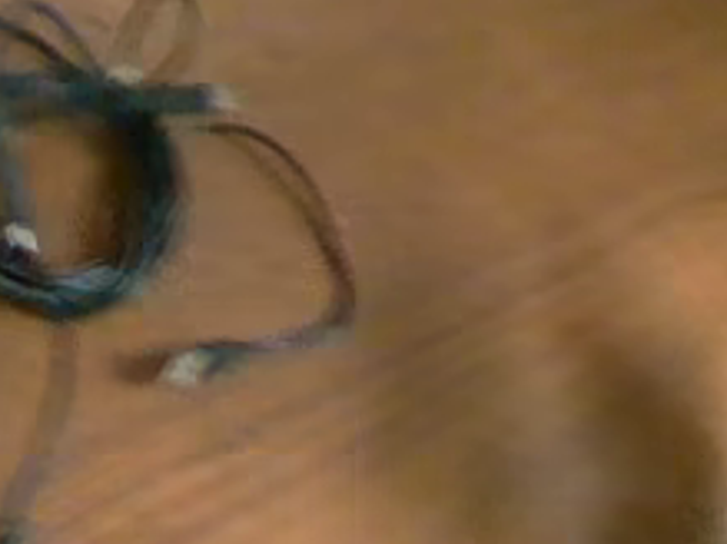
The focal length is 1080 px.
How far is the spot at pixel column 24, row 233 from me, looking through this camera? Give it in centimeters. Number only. 38.6
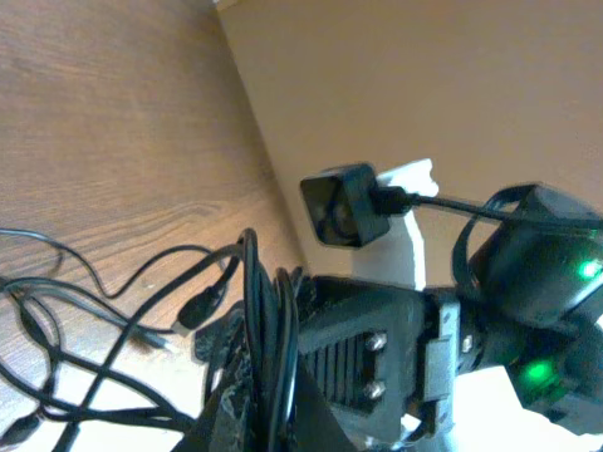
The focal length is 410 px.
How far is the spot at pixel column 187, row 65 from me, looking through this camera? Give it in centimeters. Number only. 62.5
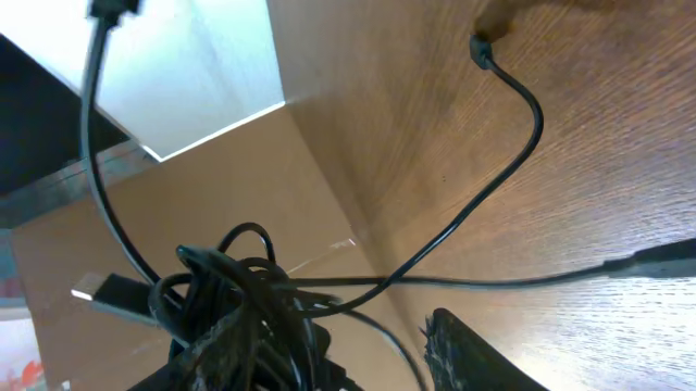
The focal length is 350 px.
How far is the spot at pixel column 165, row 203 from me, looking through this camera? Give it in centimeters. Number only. 89.4
